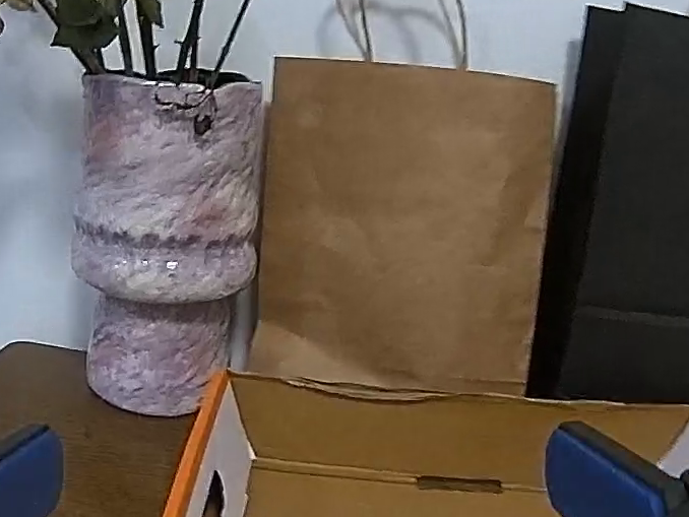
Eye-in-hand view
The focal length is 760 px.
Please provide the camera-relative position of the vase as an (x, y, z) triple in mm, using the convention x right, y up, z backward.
-90, 16, -483
